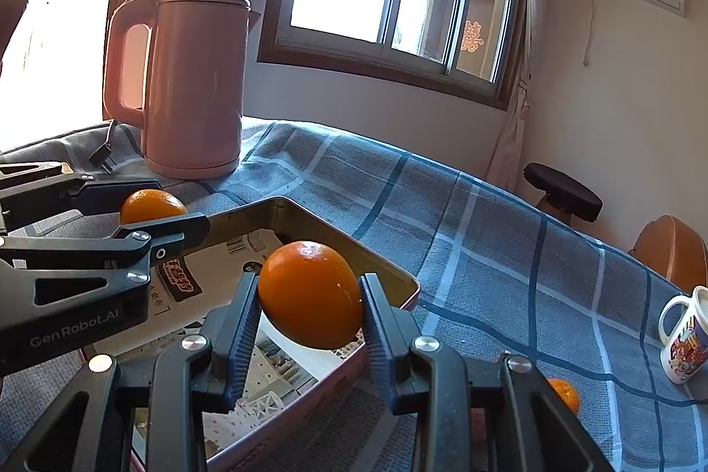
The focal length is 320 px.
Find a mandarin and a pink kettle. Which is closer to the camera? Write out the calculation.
Mandarin: pixel (307, 288), depth: about 9.9 cm
Pink kettle: pixel (188, 121), depth: about 36.0 cm
Compare the depths: 9.9 < 36.0
Answer: mandarin
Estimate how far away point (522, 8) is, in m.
1.55
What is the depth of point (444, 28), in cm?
151.0
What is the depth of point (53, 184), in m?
0.12
